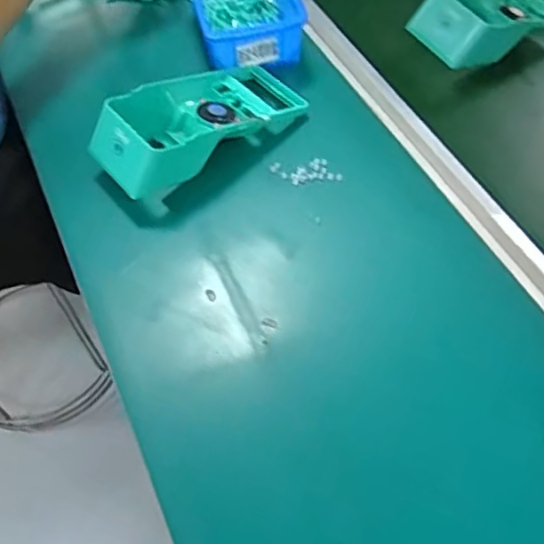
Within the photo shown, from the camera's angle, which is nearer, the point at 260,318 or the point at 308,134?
the point at 260,318

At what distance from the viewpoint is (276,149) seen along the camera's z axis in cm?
52.7

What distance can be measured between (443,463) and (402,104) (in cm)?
34.0

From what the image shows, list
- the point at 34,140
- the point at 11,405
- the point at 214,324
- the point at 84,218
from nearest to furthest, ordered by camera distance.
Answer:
the point at 214,324 → the point at 84,218 → the point at 34,140 → the point at 11,405

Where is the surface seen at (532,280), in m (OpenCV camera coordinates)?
(0.196, 0.007, 0.444)

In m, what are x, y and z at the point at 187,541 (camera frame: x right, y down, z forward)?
(-0.050, 0.160, 0.336)

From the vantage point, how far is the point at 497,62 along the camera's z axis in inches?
23.21

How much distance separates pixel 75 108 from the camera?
1.820 feet

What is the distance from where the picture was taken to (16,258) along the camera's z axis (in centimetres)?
80.2

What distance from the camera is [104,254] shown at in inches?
18.28

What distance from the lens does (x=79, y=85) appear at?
1.898ft

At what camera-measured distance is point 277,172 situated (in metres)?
0.508

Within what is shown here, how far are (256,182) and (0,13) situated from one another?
0.860 ft

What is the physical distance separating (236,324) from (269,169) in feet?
0.508

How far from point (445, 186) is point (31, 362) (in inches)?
41.12

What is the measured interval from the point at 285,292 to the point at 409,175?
15.5 cm

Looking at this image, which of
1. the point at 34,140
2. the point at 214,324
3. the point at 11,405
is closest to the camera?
the point at 214,324

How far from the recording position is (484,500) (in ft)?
1.170

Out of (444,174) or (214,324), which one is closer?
(214,324)

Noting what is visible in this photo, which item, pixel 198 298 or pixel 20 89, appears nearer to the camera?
pixel 198 298

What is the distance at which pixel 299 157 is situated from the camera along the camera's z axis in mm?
518

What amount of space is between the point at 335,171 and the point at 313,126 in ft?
0.195

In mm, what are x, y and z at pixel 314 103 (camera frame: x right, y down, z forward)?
(40, -159, 556)
